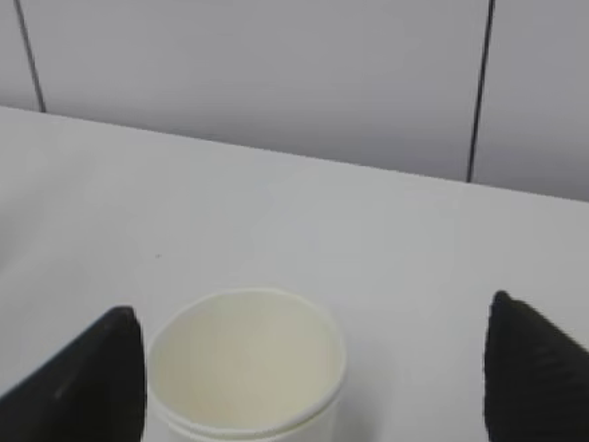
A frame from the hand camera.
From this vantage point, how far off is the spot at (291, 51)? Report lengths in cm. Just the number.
53.3

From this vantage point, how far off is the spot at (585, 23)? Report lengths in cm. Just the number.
45.2

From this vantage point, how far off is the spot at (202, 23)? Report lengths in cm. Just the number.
54.4

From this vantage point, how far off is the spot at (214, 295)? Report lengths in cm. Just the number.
27.7

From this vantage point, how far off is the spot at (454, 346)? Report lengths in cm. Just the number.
36.6

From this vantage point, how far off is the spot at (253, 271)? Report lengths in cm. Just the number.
42.7

